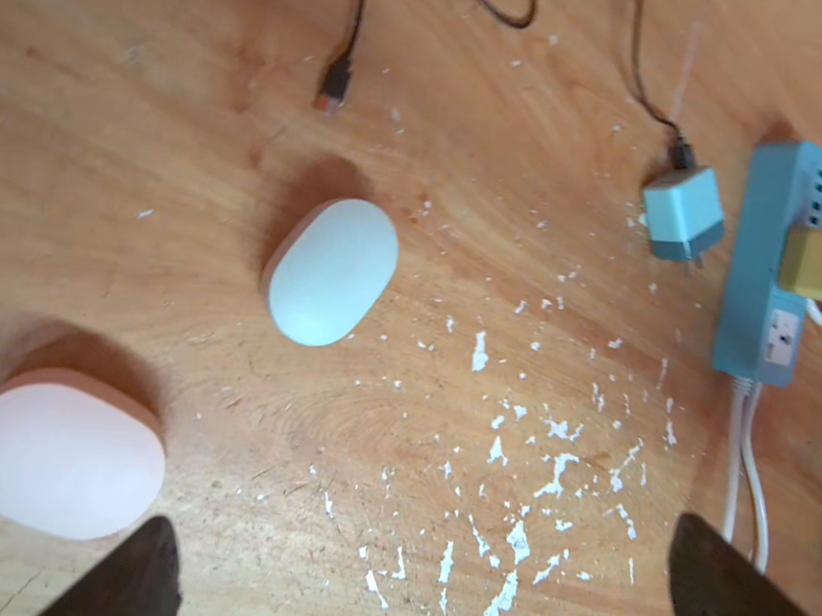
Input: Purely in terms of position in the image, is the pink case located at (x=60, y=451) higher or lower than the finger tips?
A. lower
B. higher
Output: B
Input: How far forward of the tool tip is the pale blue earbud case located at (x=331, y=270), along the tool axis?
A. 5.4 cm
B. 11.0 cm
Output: B
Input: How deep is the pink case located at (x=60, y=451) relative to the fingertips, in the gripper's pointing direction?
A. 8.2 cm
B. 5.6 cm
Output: B
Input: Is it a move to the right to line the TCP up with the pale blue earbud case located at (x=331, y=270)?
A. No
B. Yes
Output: A
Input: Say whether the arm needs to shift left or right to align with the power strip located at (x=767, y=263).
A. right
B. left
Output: A
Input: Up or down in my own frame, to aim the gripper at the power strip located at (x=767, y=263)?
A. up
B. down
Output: B
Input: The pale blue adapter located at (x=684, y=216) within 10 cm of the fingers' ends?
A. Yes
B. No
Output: B
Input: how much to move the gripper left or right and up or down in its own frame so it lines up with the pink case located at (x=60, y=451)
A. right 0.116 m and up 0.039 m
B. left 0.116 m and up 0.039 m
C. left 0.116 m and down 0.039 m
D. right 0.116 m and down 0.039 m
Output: C
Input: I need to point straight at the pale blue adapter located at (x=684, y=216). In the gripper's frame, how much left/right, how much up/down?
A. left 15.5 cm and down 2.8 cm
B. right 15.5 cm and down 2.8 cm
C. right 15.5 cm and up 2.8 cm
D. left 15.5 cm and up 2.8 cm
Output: B
